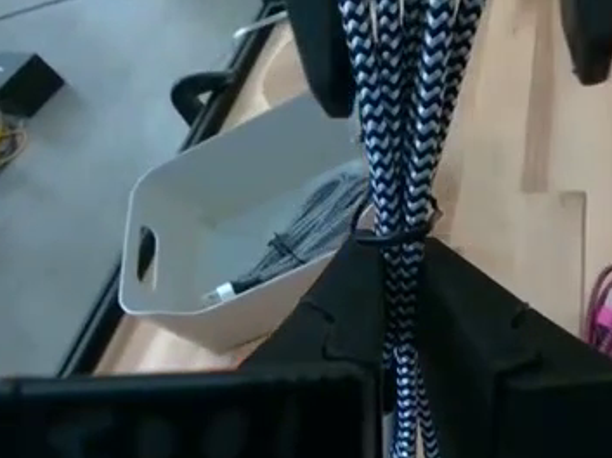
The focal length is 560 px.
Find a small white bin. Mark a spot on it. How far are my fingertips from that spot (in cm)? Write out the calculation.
Where the fingertips would meet: pixel (405, 259), depth ≈ 11.0 cm
Small white bin: pixel (219, 198), depth ≈ 47.2 cm
Forward = object depth − fingertip depth = 47.2 − 11.0 = 36.2 cm
Right of the fingertips ≈ -12.3 cm
Down from the fingertips ≈ 1.2 cm
Total distance = √(forward² + right² + down²) = √(36.2² + (-12.3)² + 1.2²) = 38.3 cm
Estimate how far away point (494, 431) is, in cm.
6.2
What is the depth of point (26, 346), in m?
1.852
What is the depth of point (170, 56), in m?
2.889
